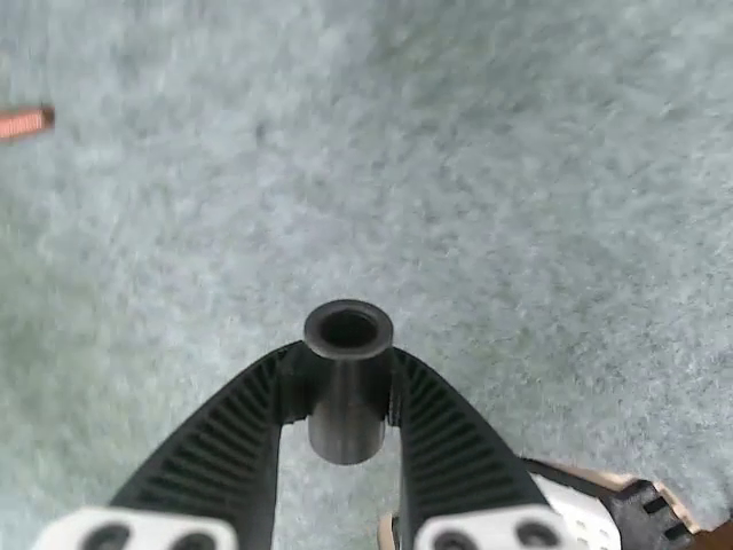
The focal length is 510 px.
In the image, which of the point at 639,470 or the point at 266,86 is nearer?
the point at 266,86

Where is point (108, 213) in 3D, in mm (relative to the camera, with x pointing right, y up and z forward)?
(-125, 29, 241)

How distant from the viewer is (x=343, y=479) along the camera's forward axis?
260 millimetres

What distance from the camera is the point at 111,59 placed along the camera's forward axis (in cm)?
22.5

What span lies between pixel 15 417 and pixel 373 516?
19.4 centimetres

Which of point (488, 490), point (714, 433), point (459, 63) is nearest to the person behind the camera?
point (488, 490)

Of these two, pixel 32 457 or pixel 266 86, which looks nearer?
pixel 266 86

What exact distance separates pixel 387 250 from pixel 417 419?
134mm

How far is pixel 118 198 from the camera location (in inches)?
9.41

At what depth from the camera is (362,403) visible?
0.12 m

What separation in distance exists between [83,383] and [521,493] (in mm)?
248

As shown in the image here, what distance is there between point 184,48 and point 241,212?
0.07 metres

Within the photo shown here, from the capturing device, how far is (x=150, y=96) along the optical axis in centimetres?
22.7

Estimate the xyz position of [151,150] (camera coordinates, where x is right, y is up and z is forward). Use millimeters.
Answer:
(-101, 56, 233)

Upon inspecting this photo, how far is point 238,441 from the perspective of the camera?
9.5cm

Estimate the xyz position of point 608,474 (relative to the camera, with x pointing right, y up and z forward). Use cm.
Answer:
(11.0, -9.5, 24.7)

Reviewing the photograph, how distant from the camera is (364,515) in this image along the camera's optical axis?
0.863 feet

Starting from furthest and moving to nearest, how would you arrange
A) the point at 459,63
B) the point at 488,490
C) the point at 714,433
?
the point at 714,433 > the point at 459,63 > the point at 488,490

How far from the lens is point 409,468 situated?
3.65 inches

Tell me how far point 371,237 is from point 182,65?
110mm

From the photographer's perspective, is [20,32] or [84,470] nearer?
[20,32]

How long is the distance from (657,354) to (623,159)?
0.286 ft

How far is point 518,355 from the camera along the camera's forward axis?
0.24 meters
